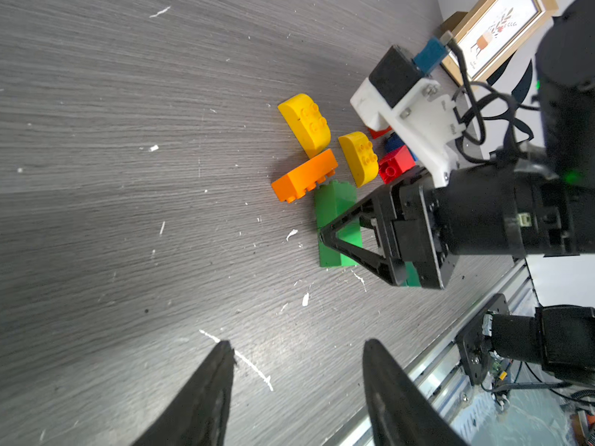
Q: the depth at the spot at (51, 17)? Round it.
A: 16 centimetres.
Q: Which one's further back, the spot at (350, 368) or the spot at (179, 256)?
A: The spot at (350, 368).
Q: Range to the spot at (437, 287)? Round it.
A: 16 centimetres.
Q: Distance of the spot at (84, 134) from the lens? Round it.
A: 16 centimetres.
